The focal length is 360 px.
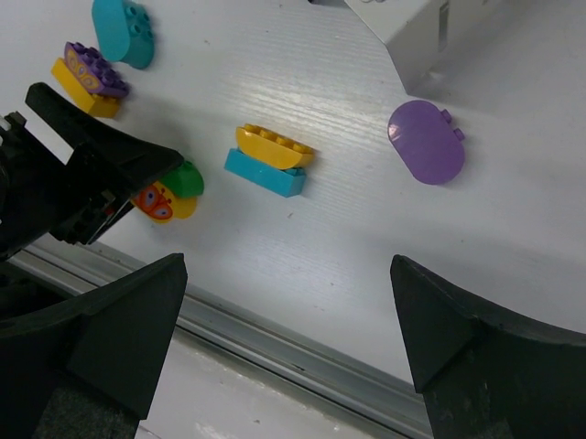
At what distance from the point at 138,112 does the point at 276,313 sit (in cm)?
24.9

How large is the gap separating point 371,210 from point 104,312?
0.241 meters

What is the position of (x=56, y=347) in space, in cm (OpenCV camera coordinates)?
(-5.0, 2.6, 7.2)

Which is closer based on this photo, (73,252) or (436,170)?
(436,170)

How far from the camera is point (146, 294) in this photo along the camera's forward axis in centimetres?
11.3

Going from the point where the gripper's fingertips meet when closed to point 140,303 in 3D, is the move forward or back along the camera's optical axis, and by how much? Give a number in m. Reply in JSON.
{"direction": "back", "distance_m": 0.041}

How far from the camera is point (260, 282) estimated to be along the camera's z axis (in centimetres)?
35.2

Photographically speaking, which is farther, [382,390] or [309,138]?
[382,390]

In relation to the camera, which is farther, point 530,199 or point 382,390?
point 382,390

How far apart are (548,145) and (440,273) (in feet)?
0.399

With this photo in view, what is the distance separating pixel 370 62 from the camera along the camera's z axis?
28.4 centimetres

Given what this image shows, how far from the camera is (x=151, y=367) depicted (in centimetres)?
11.7

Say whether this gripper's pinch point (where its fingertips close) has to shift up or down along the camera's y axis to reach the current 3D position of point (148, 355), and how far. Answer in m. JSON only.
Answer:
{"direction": "down", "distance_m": 0.025}

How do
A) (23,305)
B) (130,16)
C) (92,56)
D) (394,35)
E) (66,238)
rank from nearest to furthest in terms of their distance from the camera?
(394,35) < (66,238) < (130,16) < (92,56) < (23,305)

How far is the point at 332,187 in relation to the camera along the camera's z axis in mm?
311

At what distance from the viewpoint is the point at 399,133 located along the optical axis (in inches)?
10.07

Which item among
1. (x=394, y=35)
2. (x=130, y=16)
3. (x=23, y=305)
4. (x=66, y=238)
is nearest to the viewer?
(x=394, y=35)

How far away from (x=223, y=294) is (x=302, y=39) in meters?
0.252

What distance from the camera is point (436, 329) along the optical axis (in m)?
0.099

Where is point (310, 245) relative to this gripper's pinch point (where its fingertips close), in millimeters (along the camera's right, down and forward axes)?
(15, 7, 178)

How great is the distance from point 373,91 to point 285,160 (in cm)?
8.9

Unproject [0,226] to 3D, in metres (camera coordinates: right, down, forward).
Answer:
(-0.190, 0.006, 0.224)

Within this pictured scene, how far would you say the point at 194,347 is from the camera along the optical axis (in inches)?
15.36

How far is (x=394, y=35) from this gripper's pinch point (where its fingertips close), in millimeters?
110

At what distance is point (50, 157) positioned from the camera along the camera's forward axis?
0.840ft

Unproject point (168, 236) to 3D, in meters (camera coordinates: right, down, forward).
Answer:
(-0.142, 0.021, 0.382)

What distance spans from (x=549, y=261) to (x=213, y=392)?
344 millimetres
